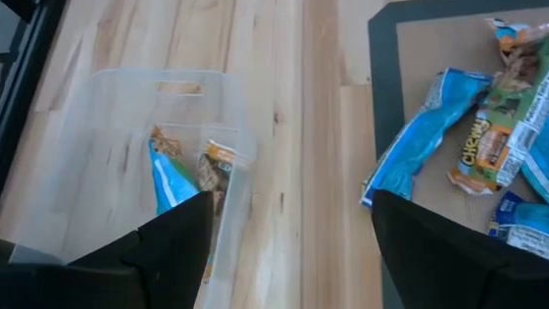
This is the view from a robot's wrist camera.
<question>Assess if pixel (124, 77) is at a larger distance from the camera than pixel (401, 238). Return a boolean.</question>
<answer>true</answer>
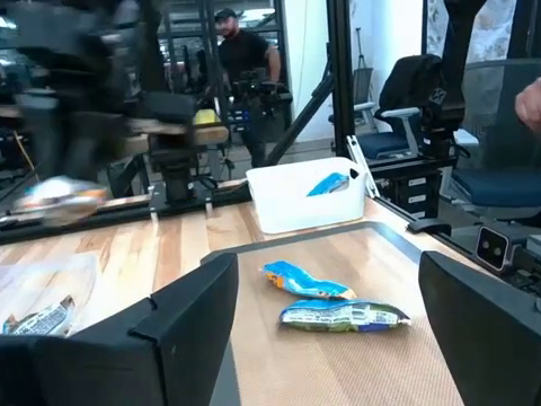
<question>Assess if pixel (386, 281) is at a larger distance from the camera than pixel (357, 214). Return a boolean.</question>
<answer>false</answer>
